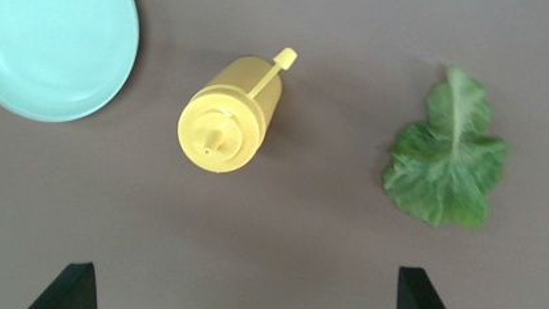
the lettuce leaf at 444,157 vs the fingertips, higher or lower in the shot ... higher
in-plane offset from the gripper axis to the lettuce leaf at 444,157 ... right 170 millimetres, down 43 millimetres
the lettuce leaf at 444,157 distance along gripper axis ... 335 millimetres
